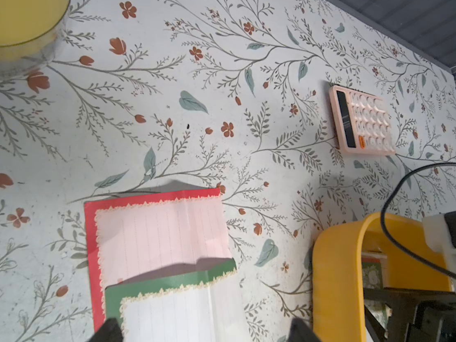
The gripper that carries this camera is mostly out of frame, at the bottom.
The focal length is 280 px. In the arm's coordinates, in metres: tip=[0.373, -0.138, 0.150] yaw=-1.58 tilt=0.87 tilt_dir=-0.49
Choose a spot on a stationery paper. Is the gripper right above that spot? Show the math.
Stationery paper: at (149, 232)
Where the gripper would land: (118, 293)
Gap right in the image ≈ 0.022 m
Gap up in the image ≈ 0.042 m
Image right, in the arm's axes = (cos(yaw), sin(yaw)) = (cos(-1.58), sin(-1.58)) = (-0.009, -1.000)
Image up, in the arm's axes = (-sin(yaw), cos(yaw)) = (1.000, -0.009)
Move = gap right * image right + gap up * image up = 0.022 * (-0.009, -1.000) + 0.042 * (1.000, -0.009) = (0.042, -0.022) m
Goal = tip + move = (0.373, -0.138) + (0.042, -0.022) = (0.415, -0.160) m
Distance to move = sqrt(0.042^2 + (-0.022)^2) = 0.047 m
Lined up (within 0.02 m)? 0.047 >= 0.02, so no
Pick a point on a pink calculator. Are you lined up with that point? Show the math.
Pink calculator: at (360, 112)
Where the gripper would land: (118, 293)
Gap right in the image ≈ 0.304 m
Gap up in the image ≈ 0.204 m
Image right, in the arm's axes = (cos(yaw), sin(yaw)) = (cos(-1.58), sin(-1.58)) = (-0.009, -1.000)
Image up, in the arm's axes = (-sin(yaw), cos(yaw)) = (1.000, -0.009)
Move = gap right * image right + gap up * image up = 0.304 * (-0.009, -1.000) + 0.204 * (1.000, -0.009) = (0.201, -0.306) m
Goal = tip + move = (0.373, -0.138) + (0.201, -0.306) = (0.574, -0.444) m
Distance to move = sqrt(0.201^2 + (-0.306)^2) = 0.366 m
Lined up (within 0.02 m)? 0.366 >= 0.02, so no
